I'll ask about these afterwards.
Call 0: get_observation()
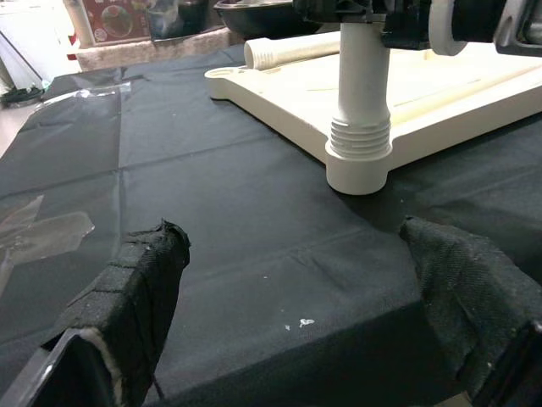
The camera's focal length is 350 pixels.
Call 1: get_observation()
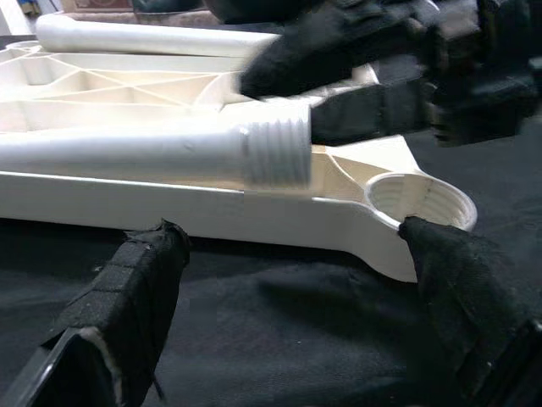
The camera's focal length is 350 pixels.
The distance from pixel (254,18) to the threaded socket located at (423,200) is 31.0 in.
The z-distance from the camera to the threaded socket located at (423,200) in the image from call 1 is 8.1 in.
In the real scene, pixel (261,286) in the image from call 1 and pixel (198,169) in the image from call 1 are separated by 2.6 in, point to point.
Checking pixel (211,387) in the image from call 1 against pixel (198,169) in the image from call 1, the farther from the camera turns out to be pixel (198,169) in the image from call 1.
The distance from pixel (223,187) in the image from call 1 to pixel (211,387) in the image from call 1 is 3.6 in.
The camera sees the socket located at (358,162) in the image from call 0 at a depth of 10.5 in.
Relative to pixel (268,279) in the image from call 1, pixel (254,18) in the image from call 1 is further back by 26.1 in.
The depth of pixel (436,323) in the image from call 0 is 3.3 in.
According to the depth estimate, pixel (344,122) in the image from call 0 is 10.2 in from the camera.
